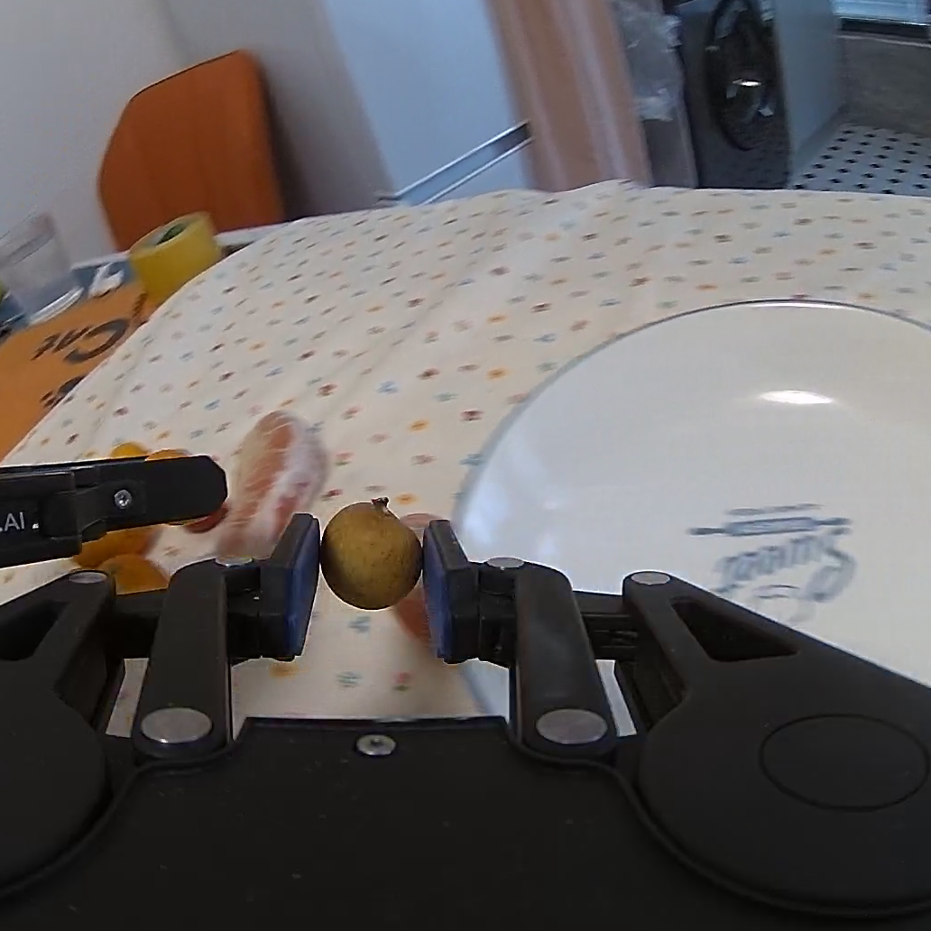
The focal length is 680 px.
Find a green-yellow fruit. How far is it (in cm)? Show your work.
Pixel: (368, 550)
Edges: (331, 588), (405, 525)
Size in pixels = sqrt((405 - 331)^2 + (588 - 525)^2) = 97 px
Real size ≈ 1.9 cm
Depth = focal length * real size / size in pixels = 680 * 1.9 / 97 = 13.3 cm
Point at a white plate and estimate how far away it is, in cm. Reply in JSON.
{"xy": [834, 469], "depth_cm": 19.6}
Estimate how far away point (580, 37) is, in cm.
105.6
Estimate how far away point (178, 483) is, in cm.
16.1
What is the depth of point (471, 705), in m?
0.190
